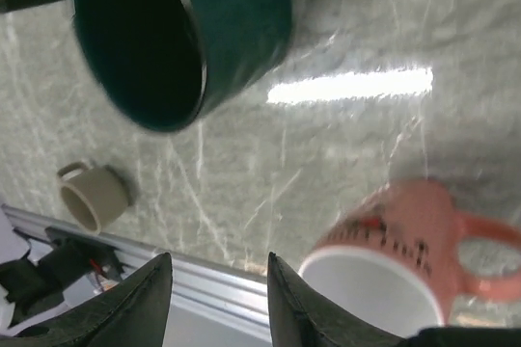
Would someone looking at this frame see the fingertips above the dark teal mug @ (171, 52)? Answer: no
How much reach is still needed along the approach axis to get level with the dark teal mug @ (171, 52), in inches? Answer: around 6 inches
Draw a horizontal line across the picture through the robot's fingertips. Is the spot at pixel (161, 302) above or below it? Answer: below
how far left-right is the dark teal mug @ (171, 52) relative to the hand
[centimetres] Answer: 3 centimetres left
